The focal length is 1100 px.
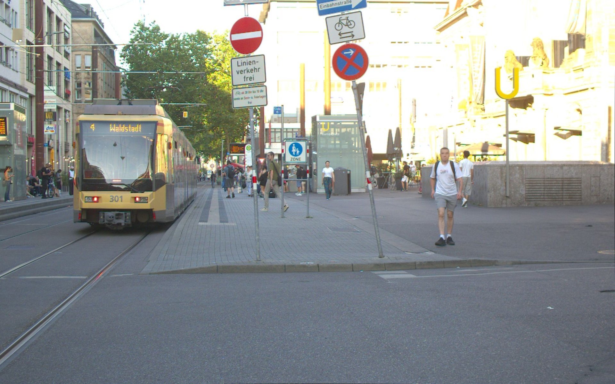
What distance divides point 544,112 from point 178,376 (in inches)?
2644

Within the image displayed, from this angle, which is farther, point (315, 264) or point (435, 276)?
point (315, 264)

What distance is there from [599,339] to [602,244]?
1196 cm

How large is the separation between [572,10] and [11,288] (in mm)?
57618

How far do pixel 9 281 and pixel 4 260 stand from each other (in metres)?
3.74

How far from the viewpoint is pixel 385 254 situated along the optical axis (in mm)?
19069

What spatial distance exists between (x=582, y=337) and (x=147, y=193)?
17.9 m

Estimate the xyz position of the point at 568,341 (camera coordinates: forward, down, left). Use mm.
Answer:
(9637, 1343, -2308)

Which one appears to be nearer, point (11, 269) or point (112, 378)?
point (112, 378)

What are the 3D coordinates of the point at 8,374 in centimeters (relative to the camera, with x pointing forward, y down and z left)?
(844, 142, 229)

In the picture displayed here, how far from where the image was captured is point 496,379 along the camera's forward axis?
8.03 metres

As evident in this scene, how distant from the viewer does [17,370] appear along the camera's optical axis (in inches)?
338

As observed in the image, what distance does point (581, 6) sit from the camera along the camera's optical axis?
63417mm

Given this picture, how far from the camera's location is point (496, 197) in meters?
35.6

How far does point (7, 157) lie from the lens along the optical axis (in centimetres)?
5007

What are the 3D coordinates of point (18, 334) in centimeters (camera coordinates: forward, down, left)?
(1044, 138, 273)

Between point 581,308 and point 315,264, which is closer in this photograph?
point 581,308

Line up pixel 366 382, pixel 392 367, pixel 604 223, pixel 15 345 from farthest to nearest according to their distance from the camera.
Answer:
pixel 604 223
pixel 15 345
pixel 392 367
pixel 366 382

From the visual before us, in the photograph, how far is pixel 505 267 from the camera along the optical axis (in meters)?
17.3

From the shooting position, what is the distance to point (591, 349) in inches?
365

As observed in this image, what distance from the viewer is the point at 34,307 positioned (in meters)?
12.7

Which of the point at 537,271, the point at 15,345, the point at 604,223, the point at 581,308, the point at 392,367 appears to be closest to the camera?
the point at 392,367

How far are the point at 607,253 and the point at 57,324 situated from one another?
11502 mm
